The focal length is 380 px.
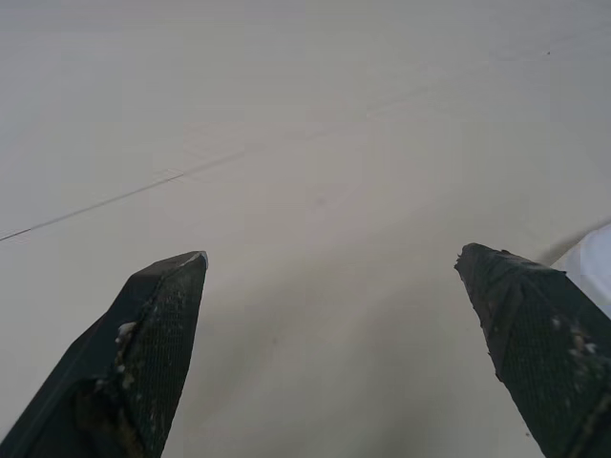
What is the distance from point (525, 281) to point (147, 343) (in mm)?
72

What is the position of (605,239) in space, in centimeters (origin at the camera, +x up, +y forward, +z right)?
(-0.4, 16.3, 13.1)

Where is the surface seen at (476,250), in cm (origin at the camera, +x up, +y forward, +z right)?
(-0.5, 9.6, 4.4)

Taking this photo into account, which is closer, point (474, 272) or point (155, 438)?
point (155, 438)

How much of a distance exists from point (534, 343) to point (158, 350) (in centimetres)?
7.0

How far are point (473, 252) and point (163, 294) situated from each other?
75 mm

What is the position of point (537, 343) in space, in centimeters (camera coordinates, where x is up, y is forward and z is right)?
(-2.1, 6.9, 4.3)

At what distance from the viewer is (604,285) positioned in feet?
0.494

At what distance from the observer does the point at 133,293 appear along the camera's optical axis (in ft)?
0.230

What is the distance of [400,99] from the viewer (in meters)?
0.235

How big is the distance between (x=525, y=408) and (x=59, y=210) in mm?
211

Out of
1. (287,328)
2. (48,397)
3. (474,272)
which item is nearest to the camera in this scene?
(48,397)

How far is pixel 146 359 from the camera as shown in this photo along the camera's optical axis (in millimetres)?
64

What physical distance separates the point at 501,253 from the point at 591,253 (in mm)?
104

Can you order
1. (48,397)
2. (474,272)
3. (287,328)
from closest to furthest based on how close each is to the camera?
(48,397)
(474,272)
(287,328)

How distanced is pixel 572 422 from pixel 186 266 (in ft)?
0.260

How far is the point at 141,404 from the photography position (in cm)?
6.2

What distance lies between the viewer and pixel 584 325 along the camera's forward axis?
0.062 m

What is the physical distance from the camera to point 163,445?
0.071 meters

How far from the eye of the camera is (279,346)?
0.440ft

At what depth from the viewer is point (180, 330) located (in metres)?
0.080

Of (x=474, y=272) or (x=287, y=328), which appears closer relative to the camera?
(x=474, y=272)
